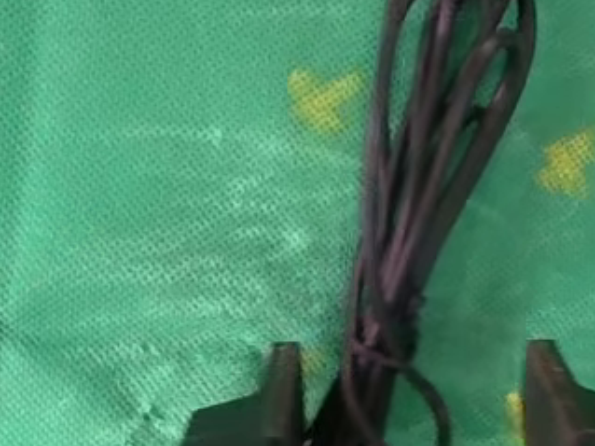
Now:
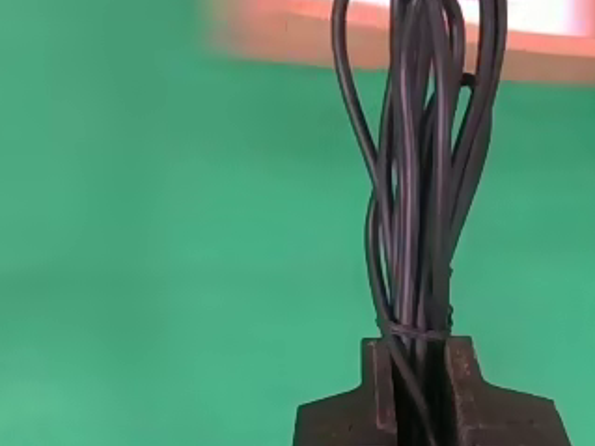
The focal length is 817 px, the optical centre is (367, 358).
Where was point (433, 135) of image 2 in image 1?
moved
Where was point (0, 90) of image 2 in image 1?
out of view
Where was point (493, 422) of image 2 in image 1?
on the gripper
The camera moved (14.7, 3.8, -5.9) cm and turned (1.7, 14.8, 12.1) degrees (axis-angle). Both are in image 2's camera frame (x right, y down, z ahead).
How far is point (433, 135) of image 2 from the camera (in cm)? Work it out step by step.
Same point in image 1: it moved, so can't triangulate
Depth ≈ 14.2 cm
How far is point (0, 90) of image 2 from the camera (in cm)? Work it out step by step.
Same point in image 1: out of view, so can't triangulate
Depth ≈ 25.9 cm
